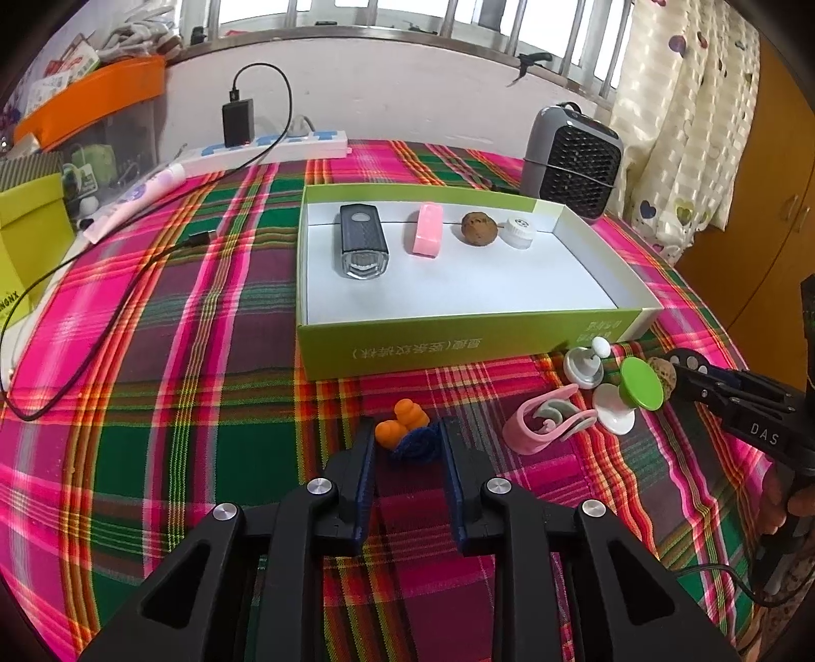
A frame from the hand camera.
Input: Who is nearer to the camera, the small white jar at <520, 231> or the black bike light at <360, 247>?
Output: The black bike light
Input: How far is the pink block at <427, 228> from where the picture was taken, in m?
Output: 0.199 m
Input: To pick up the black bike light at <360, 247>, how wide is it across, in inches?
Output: 1.0 in
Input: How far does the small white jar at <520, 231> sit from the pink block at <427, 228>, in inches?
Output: 3.4 in
